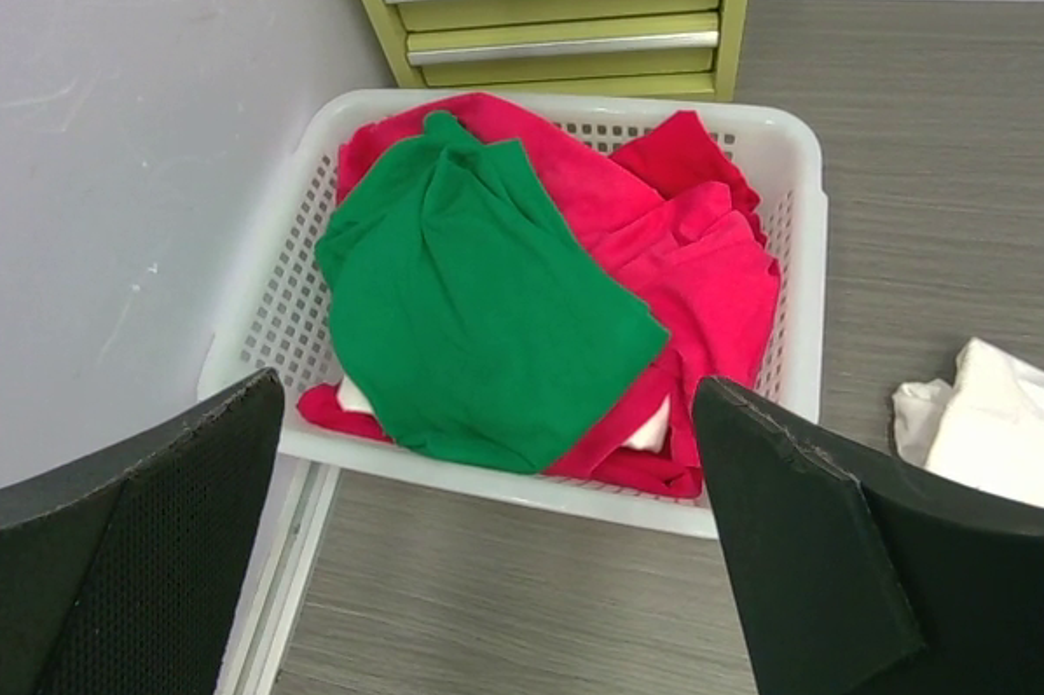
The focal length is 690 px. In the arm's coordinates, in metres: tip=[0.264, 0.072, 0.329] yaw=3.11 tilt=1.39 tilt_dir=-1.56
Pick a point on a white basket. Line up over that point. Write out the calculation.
White basket: pixel (273, 320)
Spot straight below the gripper: (593, 575)
Error right in the image ~ -0.198 m
Error up in the image ~ 0.154 m
Image right, in the arm's axes = (cos(yaw), sin(yaw)) = (cos(3.11), sin(3.11)) = (-1.000, 0.032)
Image up, in the arm's axes = (-sin(yaw), cos(yaw)) = (-0.032, -1.000)
Move = error right * image right + error up * image up = -0.198 * (-1.000, 0.032) + 0.154 * (-0.032, -1.000) = (0.193, -0.160) m
New position = tip + move = (0.264, 0.072) + (0.193, -0.160) = (0.457, -0.088) m
Length of the move = sqrt(0.193**2 + (-0.160)**2) = 0.251 m
Lined up already (within 0.02 m)? 0.251 >= 0.02, so no
